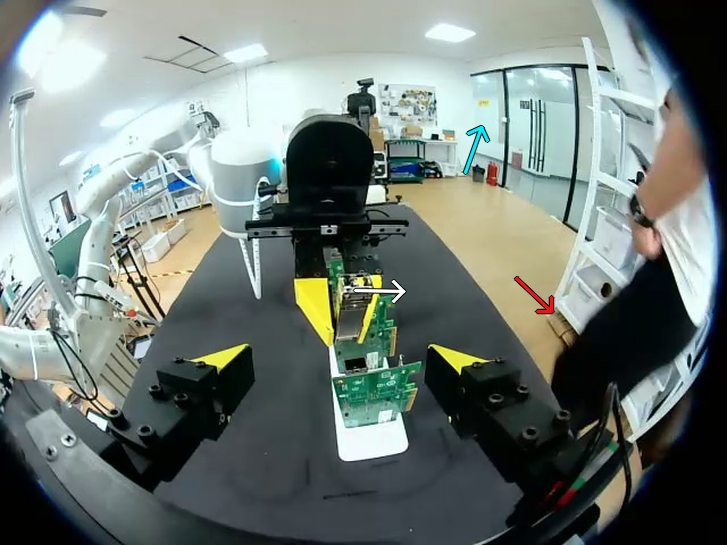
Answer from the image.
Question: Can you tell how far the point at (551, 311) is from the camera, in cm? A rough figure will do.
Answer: 114 centimeters.

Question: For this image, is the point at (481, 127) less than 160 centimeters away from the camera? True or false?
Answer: False.

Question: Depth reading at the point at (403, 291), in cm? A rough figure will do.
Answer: 45 centimeters.

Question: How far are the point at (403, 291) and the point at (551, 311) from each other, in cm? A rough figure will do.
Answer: 143 centimeters.

